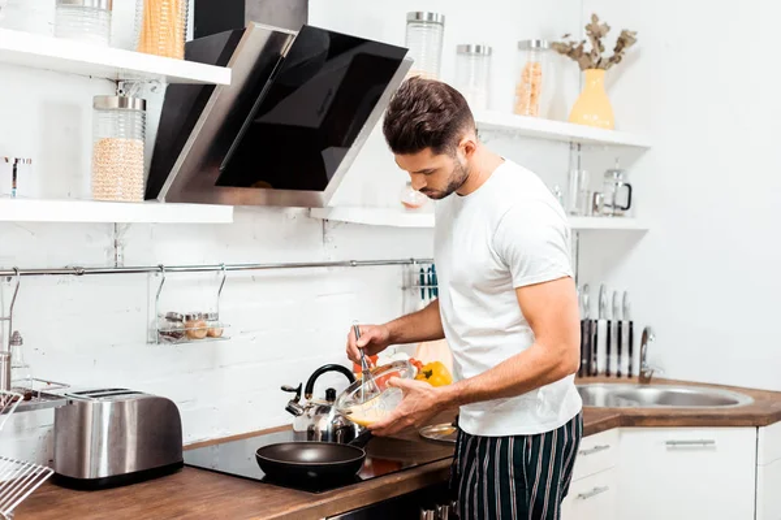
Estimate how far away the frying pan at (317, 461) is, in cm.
226.0
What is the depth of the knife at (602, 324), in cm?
382.8
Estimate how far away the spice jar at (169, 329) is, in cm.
247.7
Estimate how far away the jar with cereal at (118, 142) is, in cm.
221.1
